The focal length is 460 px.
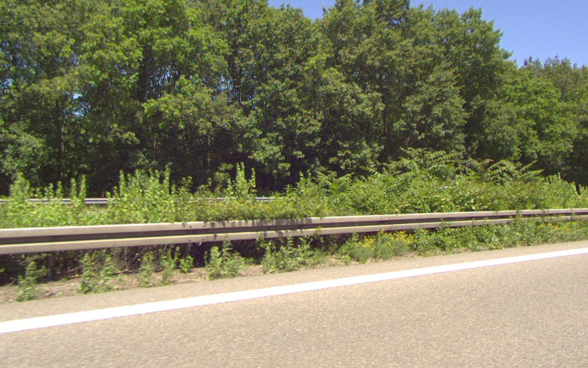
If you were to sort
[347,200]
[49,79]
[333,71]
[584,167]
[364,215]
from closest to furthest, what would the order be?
[364,215]
[347,200]
[49,79]
[333,71]
[584,167]

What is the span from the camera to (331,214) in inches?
331

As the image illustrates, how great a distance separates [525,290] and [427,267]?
1.47 meters

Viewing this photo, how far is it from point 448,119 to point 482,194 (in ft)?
117

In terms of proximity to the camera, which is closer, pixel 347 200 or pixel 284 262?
pixel 284 262

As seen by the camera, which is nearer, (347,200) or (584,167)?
(347,200)

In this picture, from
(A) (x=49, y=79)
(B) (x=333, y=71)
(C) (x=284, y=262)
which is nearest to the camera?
(C) (x=284, y=262)

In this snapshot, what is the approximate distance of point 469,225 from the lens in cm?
1087

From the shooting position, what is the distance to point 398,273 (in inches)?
272

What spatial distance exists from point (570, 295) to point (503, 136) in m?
46.7

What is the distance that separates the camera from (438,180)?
11980mm

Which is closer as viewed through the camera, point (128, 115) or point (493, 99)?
point (128, 115)

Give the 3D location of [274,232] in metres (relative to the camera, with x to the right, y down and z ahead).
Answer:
(-0.33, 0.77, 7.62)

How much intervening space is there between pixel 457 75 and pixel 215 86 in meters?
28.1

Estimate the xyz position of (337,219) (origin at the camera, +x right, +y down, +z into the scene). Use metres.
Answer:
(0.76, 0.63, 8.60)

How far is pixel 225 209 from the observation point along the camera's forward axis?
711 cm

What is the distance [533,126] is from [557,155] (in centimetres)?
957

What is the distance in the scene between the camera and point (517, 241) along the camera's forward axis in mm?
10915

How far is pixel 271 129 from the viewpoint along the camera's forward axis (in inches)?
1513

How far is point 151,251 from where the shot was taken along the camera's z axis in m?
6.85

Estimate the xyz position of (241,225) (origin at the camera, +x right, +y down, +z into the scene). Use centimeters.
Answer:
(-85, 64, 736)

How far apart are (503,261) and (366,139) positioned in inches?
1412

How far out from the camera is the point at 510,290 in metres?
6.36
